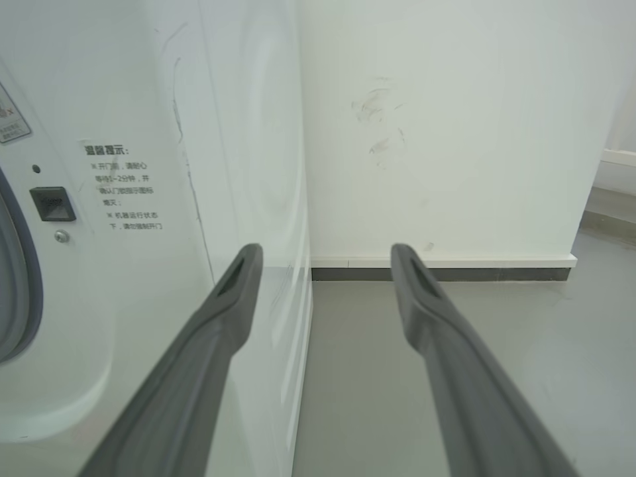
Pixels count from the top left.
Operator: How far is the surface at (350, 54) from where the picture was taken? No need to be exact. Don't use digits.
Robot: Twenty-six inches.
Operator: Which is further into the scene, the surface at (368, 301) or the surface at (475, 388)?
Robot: The surface at (368, 301).
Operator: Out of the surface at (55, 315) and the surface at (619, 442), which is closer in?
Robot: The surface at (55, 315).
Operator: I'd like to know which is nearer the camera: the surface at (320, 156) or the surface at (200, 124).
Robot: The surface at (200, 124).
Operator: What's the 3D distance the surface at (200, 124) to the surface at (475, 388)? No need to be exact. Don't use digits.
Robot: Seven inches.
